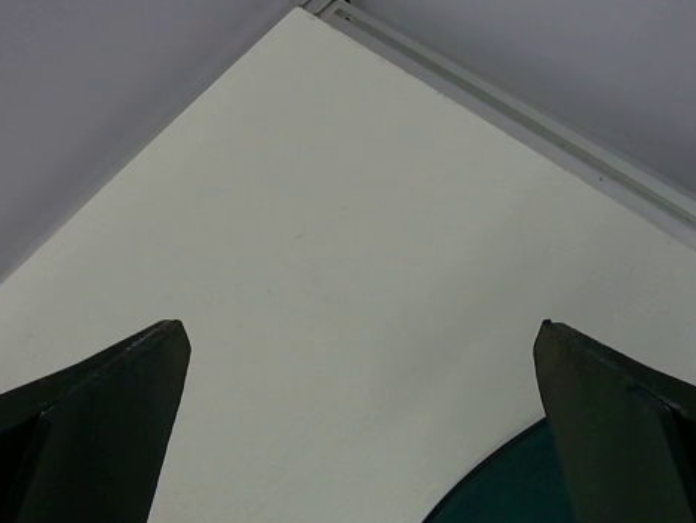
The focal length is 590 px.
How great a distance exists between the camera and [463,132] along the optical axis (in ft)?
1.574

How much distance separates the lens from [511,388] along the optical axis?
0.378m

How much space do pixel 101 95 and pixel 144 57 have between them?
2.42 inches

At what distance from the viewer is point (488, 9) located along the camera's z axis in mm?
471

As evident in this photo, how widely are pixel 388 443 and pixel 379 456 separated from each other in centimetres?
1.1

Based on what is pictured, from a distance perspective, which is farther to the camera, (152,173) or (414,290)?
(152,173)

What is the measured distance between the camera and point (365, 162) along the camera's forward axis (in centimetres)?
50.4

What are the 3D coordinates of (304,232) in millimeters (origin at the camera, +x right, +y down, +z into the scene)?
(-36, -25, 496)

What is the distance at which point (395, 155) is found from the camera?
1.627 ft

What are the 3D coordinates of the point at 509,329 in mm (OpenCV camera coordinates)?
(110, 46, 395)

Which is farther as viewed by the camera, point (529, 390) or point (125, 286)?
point (125, 286)

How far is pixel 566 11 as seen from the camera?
1.309 feet

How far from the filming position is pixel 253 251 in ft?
1.669

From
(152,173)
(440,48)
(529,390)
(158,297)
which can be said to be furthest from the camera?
(152,173)

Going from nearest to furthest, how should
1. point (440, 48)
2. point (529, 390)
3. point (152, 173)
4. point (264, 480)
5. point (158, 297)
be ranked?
1. point (529, 390)
2. point (264, 480)
3. point (158, 297)
4. point (440, 48)
5. point (152, 173)

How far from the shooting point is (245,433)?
43.7cm

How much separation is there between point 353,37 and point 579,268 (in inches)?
13.49

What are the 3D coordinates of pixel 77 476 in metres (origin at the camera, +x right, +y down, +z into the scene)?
(-0.045, 0.035, 0.097)

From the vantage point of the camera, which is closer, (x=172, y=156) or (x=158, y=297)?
(x=158, y=297)

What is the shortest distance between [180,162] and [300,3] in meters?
0.233

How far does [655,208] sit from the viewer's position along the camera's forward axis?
408 mm

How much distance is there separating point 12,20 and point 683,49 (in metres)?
0.545

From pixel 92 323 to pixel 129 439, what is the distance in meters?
0.471
